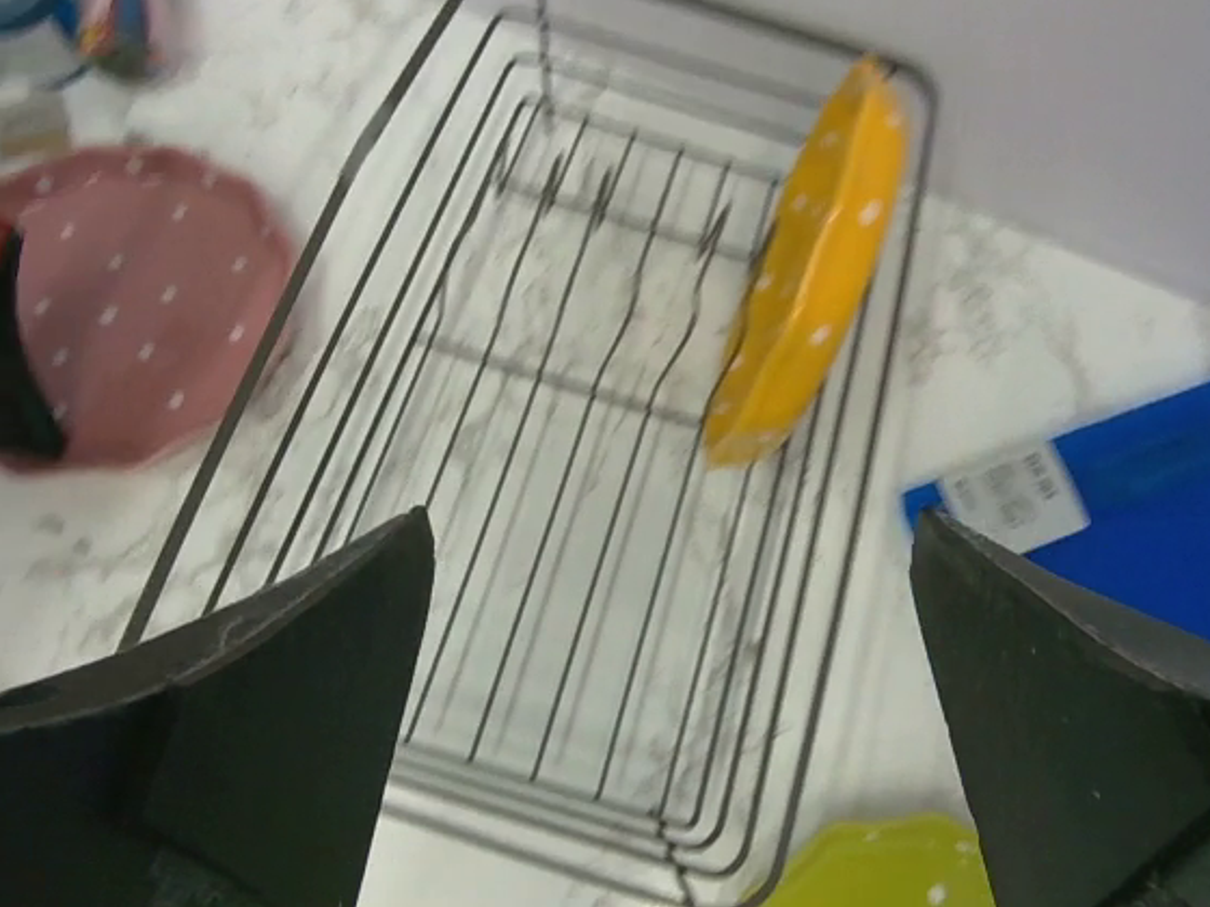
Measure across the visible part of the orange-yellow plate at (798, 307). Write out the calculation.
Real size ≈ 16.7 cm
Edge pixels: (740, 462), (885, 80)
Size in the image = √((885 - 740)² + (462 - 80)²) = 409 px
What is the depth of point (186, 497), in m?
0.430
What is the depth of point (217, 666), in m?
0.083
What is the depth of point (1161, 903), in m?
0.075
